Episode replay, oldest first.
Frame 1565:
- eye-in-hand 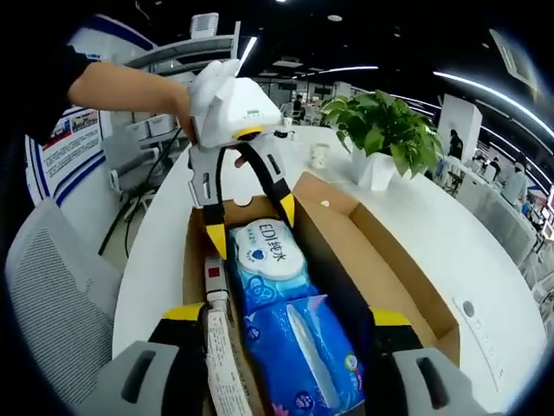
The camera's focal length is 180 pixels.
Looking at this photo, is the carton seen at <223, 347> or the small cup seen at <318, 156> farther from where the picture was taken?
The small cup
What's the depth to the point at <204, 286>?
About 0.206 metres
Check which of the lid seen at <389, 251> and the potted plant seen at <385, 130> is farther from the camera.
The potted plant
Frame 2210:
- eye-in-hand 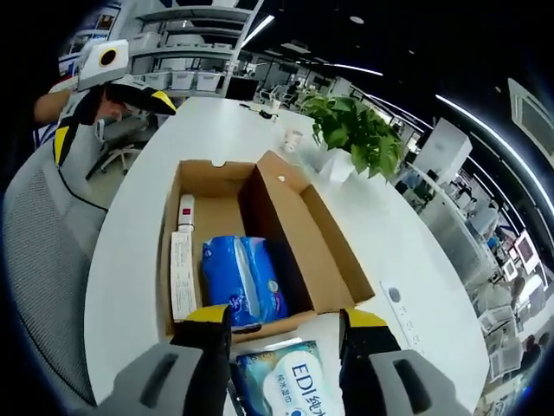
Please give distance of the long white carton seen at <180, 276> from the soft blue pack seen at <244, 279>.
About 0.076 metres
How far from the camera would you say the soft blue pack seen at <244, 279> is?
About 0.204 metres
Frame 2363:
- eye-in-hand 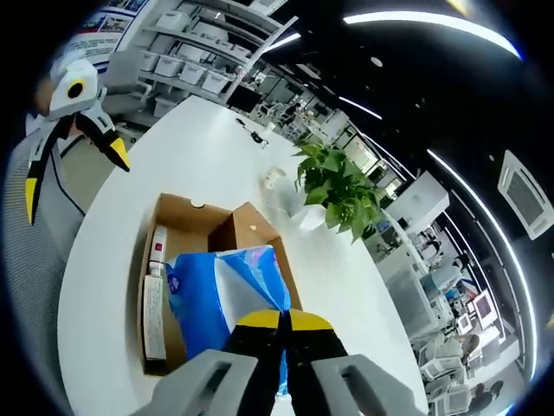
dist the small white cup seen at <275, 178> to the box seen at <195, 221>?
About 0.421 metres
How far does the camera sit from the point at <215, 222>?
About 0.359 metres
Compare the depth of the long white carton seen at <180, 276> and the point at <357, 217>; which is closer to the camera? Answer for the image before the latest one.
The long white carton seen at <180, 276>
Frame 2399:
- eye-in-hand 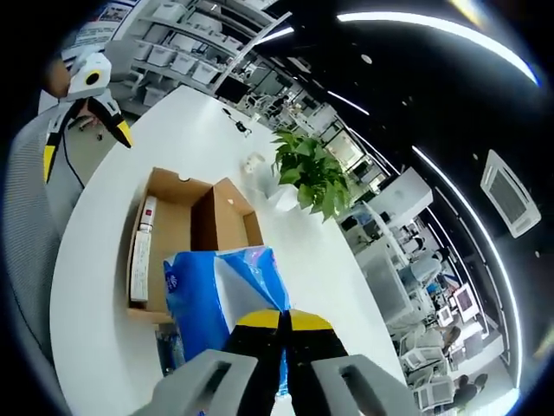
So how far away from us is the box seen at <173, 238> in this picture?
About 0.336 metres
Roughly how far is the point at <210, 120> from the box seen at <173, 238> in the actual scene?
About 0.817 metres
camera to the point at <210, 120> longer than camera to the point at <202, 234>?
Yes
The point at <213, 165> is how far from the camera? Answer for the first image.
About 0.172 metres
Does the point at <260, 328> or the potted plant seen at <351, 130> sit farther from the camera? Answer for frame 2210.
The potted plant seen at <351, 130>
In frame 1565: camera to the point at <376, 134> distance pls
About 0.350 metres
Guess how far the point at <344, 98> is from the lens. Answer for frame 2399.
About 4.680 metres
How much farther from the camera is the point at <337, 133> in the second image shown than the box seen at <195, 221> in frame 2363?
0.102 metres
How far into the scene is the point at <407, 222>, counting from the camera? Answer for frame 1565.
About 0.402 metres
